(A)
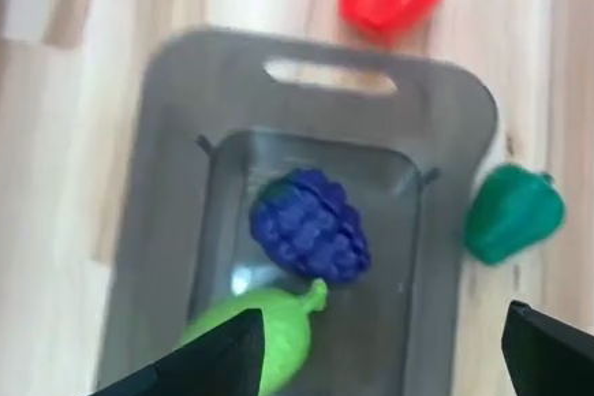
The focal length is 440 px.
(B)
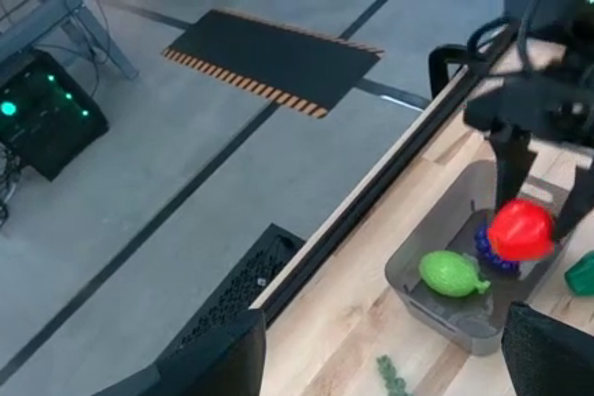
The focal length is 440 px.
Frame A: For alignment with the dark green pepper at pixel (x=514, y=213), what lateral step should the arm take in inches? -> 2.9 in right.
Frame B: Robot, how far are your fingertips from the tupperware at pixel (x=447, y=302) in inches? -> 17.1 in.
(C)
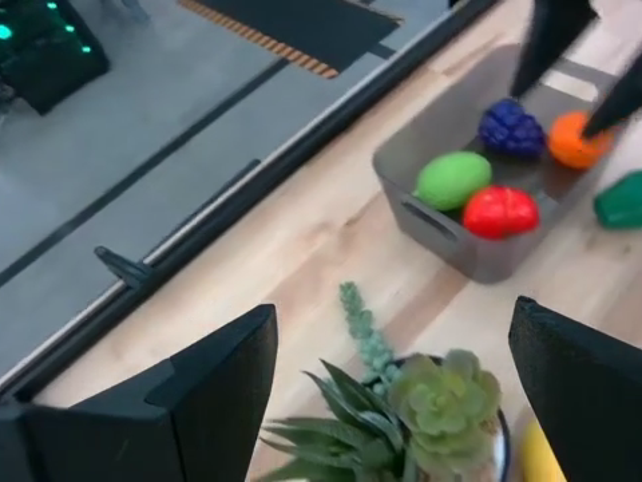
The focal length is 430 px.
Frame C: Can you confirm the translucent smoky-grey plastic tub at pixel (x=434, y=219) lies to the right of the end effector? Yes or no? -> Yes.
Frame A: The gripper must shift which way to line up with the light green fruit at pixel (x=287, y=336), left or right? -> Left.
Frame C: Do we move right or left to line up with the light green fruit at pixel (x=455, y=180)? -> Right.
